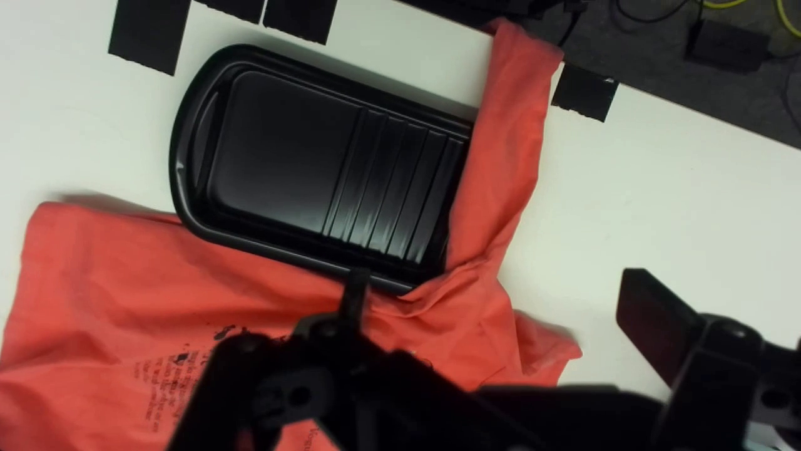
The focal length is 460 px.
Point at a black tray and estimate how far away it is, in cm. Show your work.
Position in the image: (287, 150)
Edges: (289, 263), (342, 77)
Size in the image = √((342 - 289)² + (263 - 77)²) = 193 px
Physical size ≈ 15.3 cm
Depth = focal length × physical size / size in the image = 460 × 15.3 / 193 = 36.5 cm
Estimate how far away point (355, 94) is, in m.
0.35
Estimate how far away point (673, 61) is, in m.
1.10
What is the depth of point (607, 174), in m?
0.40
